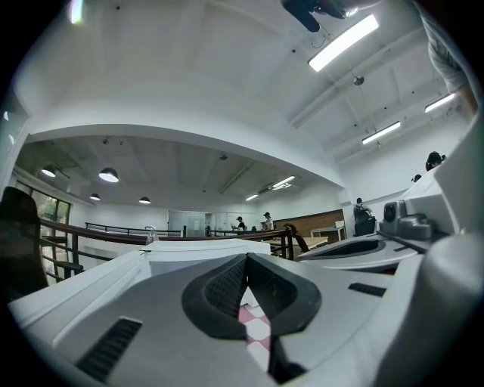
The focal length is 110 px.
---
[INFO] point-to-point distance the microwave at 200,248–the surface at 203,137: 1.36 m
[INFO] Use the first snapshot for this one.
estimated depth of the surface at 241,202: 5.90 m
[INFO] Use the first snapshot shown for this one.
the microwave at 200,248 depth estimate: 0.34 m
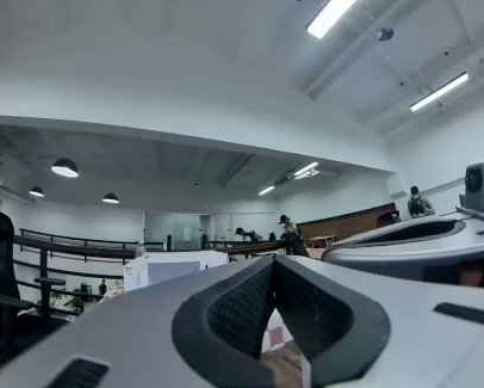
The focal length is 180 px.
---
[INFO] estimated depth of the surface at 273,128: 2.34 m
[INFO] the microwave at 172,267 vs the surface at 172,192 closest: the microwave at 172,267
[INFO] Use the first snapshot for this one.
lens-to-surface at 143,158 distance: 2.87 m
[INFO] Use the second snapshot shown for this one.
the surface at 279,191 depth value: 6.27 m
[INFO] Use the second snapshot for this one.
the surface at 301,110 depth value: 2.65 m
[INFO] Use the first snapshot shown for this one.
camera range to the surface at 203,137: 1.30 m
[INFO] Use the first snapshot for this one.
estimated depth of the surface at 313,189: 4.58 m
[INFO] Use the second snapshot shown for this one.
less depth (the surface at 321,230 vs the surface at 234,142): the surface at 234,142
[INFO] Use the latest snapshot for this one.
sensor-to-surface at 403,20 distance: 1.15 m
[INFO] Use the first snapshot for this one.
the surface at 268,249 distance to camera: 0.41 m
